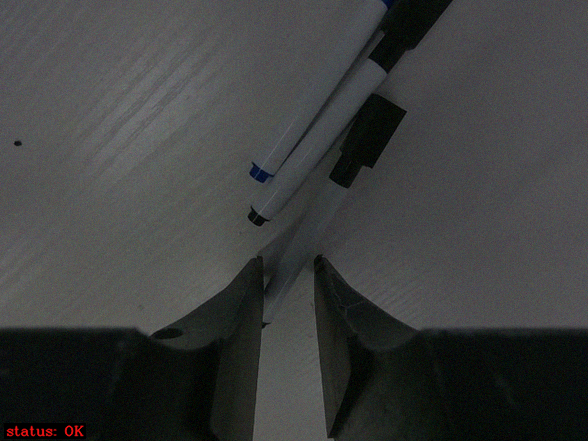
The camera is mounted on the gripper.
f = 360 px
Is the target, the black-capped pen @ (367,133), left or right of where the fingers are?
right

